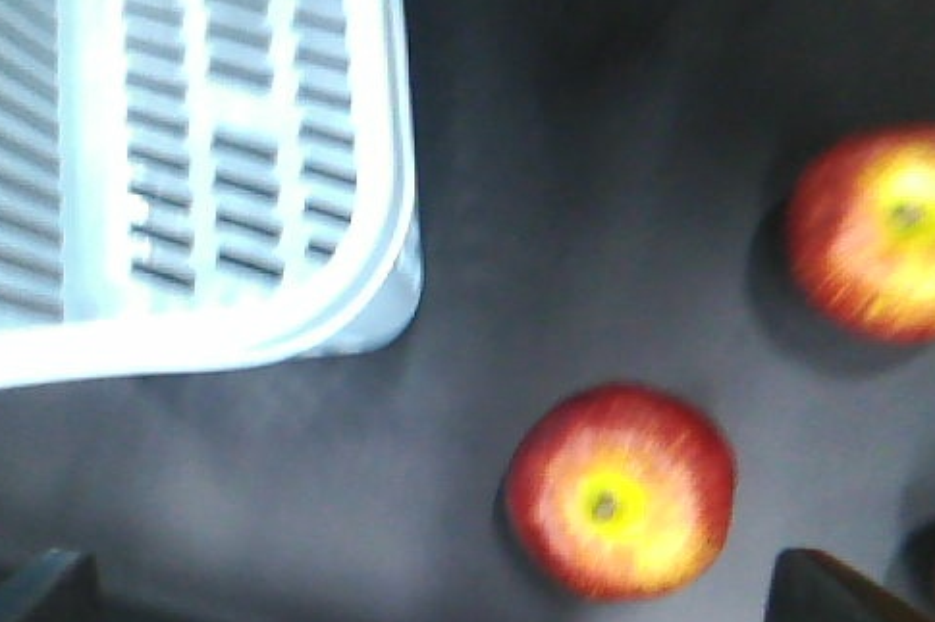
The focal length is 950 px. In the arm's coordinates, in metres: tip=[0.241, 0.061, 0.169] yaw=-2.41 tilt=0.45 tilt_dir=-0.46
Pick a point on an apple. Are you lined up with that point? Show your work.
Apple: at (621, 478)
Where the gripper would land: (526, 498)
Gap right in the image ≈ 0.031 m
Gap up in the image ≈ 0.008 m
Image right, in the arm's axes = (cos(yaw), sin(yaw)) = (cos(-2.41), sin(-2.41)) = (-0.744, -0.668)
Image up, in the arm's axes = (-sin(yaw), cos(yaw)) = (0.668, -0.744)
Move = gap right × image right + gap up × image up = 0.031 × (-0.744, -0.668) + 0.008 × (0.668, -0.744) = (-0.018, -0.027) m
New position = tip + move = (0.241, 0.061) + (-0.018, -0.027) = (0.223, 0.034) m
Distance to move = √((-0.018)² + (-0.027)²) = 0.032 m
Lined up (within 0.02 m)? 0.032 ≥ 0.02, so no
